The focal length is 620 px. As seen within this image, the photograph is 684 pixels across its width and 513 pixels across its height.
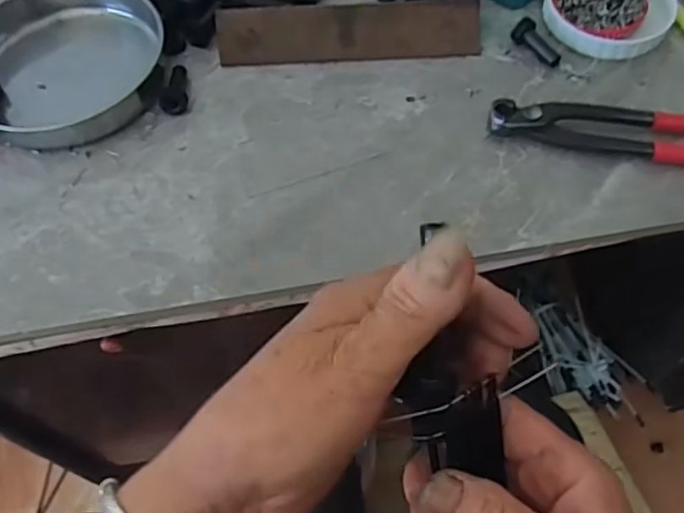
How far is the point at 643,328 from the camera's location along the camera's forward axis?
972 mm

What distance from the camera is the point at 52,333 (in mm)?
350

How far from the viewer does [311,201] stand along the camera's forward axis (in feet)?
1.260

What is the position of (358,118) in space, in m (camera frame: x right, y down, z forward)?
(0.011, -0.092, 0.420)

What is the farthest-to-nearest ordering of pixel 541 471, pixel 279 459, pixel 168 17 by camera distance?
1. pixel 168 17
2. pixel 541 471
3. pixel 279 459

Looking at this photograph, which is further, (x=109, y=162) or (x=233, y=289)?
(x=109, y=162)

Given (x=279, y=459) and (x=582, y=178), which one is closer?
(x=279, y=459)

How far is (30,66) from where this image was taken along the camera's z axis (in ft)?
1.512

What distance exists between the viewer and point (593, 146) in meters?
0.396

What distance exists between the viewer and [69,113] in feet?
1.442

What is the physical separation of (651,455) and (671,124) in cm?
84.0

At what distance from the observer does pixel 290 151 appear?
1.329 feet

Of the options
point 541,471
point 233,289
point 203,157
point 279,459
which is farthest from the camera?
point 203,157

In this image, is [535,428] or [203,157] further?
[203,157]

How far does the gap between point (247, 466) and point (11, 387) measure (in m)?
0.485

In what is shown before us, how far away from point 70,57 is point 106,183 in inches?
5.10

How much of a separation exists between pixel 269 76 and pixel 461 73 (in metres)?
0.135

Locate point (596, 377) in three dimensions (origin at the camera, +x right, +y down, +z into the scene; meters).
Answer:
(0.440, 0.208, 1.058)

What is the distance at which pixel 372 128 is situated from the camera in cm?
41.4

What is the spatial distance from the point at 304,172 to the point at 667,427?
3.078 feet

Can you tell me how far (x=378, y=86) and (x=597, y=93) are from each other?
0.489 ft

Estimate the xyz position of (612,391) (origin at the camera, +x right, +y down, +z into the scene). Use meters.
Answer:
(0.454, 0.227, 1.026)

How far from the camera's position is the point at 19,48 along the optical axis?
1.532 ft
